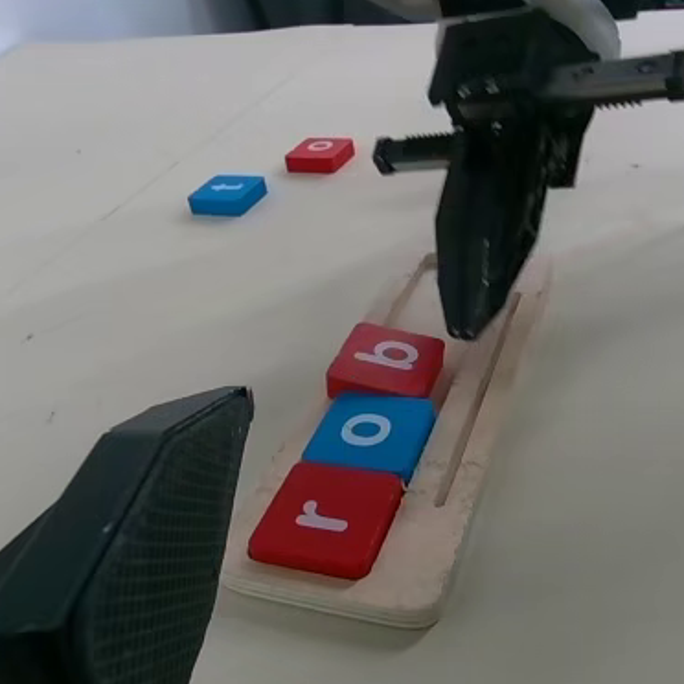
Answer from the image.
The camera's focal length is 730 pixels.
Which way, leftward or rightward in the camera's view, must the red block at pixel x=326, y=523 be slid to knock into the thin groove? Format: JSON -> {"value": "rightward"}
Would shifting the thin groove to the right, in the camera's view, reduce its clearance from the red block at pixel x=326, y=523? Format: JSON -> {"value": "no"}
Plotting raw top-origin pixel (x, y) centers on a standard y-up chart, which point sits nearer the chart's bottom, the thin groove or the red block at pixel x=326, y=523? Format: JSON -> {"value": "the thin groove"}
